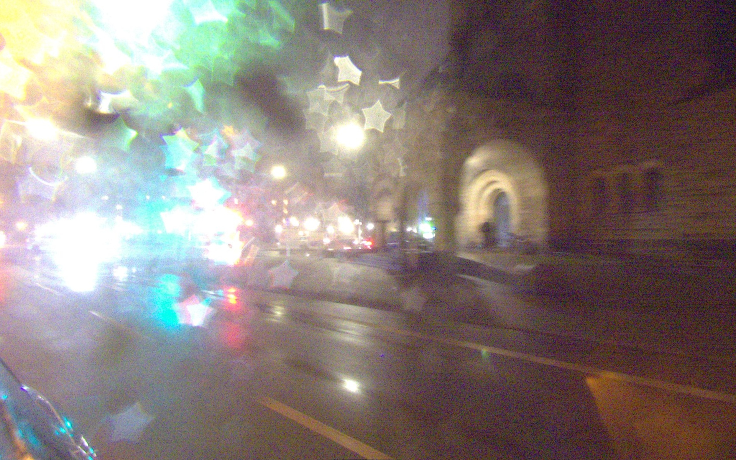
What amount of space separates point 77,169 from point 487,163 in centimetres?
7002

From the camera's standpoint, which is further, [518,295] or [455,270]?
[455,270]

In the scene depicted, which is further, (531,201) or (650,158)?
(531,201)

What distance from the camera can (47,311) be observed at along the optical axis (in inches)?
297

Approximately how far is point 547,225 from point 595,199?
2.31m

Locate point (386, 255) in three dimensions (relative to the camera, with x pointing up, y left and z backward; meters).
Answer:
(-1.18, -1.10, -17.15)

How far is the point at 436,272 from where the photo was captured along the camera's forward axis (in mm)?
12955

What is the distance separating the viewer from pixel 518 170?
1792 centimetres

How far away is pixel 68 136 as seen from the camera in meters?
52.1

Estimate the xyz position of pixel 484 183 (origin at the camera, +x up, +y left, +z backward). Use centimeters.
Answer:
(235, -650, -2040)

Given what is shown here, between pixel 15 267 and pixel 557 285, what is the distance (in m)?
24.1

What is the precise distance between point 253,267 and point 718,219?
1738cm

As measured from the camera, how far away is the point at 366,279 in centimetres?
1205

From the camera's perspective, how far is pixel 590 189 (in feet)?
54.1

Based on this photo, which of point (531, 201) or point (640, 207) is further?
point (531, 201)

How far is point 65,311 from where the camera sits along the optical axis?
744cm

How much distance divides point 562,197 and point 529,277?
978 centimetres

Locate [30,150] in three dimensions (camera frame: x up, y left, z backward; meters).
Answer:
(9.85, 42.73, -49.24)

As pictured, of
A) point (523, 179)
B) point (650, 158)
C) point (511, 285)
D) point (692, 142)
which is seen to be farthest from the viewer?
point (523, 179)

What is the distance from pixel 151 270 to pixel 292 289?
11.3 metres

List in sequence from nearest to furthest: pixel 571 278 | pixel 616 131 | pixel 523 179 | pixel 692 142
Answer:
pixel 571 278, pixel 692 142, pixel 616 131, pixel 523 179

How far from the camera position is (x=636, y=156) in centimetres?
1481

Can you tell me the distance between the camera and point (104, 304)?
8.16 metres
